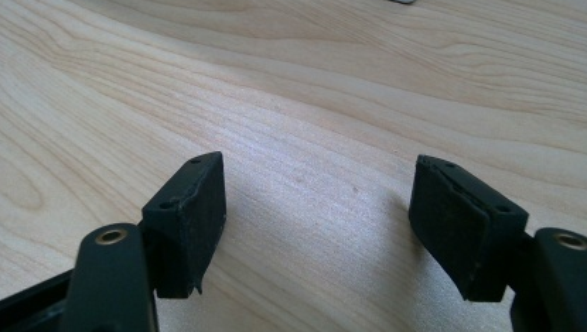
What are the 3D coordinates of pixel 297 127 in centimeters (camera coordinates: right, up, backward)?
(0.2, 1.5, -12.3)

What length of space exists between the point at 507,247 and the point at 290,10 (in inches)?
5.65

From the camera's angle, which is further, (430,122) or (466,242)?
(430,122)

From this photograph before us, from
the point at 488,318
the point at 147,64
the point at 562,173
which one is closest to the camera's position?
the point at 488,318

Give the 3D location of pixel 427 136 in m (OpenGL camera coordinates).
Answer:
(0.054, 0.012, -0.122)

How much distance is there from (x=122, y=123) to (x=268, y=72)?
0.211 ft

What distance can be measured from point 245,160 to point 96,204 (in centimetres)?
5.4

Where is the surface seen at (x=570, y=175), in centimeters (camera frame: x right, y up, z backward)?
(10.4, -0.4, -11.4)

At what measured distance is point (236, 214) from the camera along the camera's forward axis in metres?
0.11

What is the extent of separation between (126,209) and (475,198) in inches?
4.19

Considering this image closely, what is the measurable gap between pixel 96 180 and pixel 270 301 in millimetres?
77

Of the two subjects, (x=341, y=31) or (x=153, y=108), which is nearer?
(x=153, y=108)

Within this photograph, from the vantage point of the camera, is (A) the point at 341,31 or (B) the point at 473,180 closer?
(B) the point at 473,180

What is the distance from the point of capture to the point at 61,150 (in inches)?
4.63

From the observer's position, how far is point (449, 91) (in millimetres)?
134

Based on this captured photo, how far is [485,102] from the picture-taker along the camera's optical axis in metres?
0.13

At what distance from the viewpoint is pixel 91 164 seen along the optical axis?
115 millimetres

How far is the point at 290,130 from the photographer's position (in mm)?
123

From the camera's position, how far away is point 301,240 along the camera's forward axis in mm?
102

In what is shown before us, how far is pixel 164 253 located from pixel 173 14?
137 millimetres

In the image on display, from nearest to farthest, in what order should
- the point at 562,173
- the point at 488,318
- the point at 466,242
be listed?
1. the point at 466,242
2. the point at 488,318
3. the point at 562,173

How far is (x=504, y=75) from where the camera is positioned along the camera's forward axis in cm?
13.8

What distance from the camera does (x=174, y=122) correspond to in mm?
124
